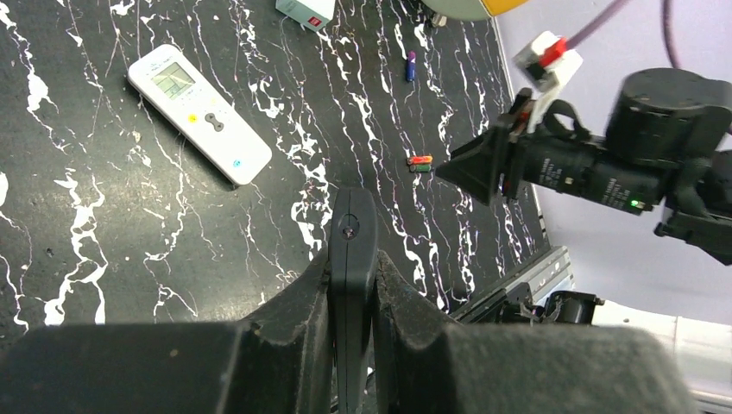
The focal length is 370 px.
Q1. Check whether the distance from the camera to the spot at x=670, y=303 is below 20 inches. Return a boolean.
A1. false

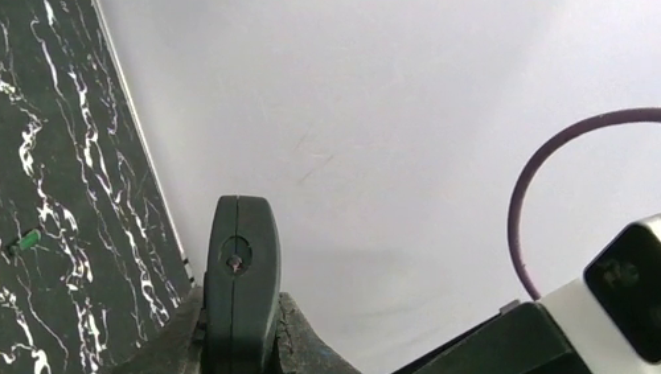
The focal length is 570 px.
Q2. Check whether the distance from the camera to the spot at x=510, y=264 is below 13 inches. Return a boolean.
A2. false

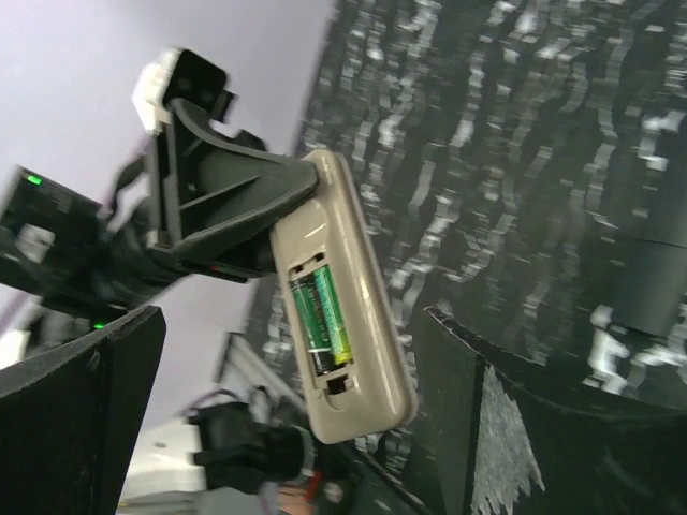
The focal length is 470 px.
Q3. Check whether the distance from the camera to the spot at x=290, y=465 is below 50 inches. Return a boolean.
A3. true

